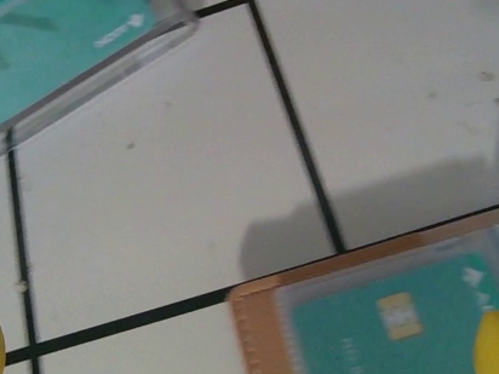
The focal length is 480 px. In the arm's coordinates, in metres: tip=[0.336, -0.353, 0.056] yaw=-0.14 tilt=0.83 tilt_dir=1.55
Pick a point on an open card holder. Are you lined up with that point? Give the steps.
Open card holder: at (263, 351)
Going straight down, the gripper lands at: (256, 336)
Error right in the image ≈ 0.002 m
Error up in the image ≈ -0.004 m
Image right, in the arm's axes = (cos(yaw), sin(yaw)) = (cos(-0.14), sin(-0.14)) = (0.990, -0.140)
Image up, in the arm's axes = (-sin(yaw), cos(yaw)) = (0.140, 0.990)
Move = error right · image right + error up · image up = 0.002 · (0.990, -0.140) + (-0.004) · (0.140, 0.990) = (0.001, -0.004) m
New position = tip + move = (0.336, -0.353) + (0.001, -0.004) = (0.337, -0.357) m
Distance to move = √(0.001² + (-0.004)²) = 0.004 m
Lined up (within 0.02 m)? 0.004 < 0.02, so yes
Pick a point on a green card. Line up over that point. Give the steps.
Green card: at (390, 363)
Going straight down, the gripper lands at: (256, 336)
Error right in the image ≈ 0.035 m
Error up in the image ≈ -0.007 m
Image right, in the arm's axes = (cos(yaw), sin(yaw)) = (cos(-0.14), sin(-0.14)) = (0.990, -0.140)
Image up, in the arm's axes = (-sin(yaw), cos(yaw)) = (0.140, 0.990)
Move = error right · image right + error up · image up = 0.035 · (0.990, -0.140) + (-0.007) · (0.140, 0.990) = (0.034, -0.012) m
New position = tip + move = (0.336, -0.353) + (0.034, -0.012) = (0.370, -0.365) m
Distance to move = √(0.034² + (-0.012)²) = 0.036 m
Lined up before the move (within 0.02 m)? 0.036 ≥ 0.02, so no
